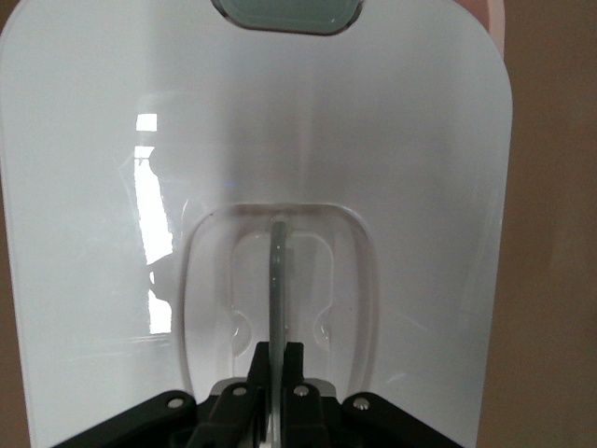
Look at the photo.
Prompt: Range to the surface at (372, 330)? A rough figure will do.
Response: 23 centimeters

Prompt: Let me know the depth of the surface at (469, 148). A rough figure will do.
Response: 22 centimeters

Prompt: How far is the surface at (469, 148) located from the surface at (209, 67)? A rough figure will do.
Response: 16 centimeters

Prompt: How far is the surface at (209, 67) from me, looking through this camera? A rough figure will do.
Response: 20 centimeters

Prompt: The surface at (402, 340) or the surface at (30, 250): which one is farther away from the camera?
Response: The surface at (402, 340)

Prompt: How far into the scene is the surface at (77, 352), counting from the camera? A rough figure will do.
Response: 21 centimeters

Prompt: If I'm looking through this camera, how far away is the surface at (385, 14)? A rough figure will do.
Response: 21 centimeters

